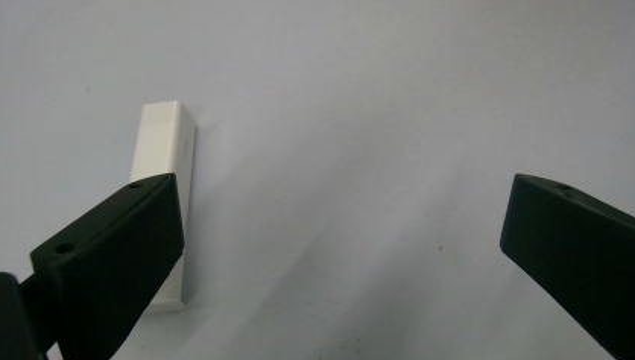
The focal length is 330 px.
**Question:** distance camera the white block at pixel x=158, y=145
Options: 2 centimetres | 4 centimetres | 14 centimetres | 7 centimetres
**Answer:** 14 centimetres

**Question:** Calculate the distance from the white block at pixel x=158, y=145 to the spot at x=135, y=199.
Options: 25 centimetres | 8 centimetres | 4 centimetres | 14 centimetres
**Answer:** 8 centimetres

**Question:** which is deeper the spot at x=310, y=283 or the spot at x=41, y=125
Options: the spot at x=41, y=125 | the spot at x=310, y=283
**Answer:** the spot at x=41, y=125

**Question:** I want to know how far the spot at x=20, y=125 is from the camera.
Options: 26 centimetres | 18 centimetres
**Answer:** 18 centimetres

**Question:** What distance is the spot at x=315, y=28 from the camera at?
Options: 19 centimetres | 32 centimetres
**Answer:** 19 centimetres

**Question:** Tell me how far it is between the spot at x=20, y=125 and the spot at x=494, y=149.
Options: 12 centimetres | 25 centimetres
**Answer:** 25 centimetres

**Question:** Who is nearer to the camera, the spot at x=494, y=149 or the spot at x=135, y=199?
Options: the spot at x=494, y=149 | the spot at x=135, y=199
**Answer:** the spot at x=135, y=199

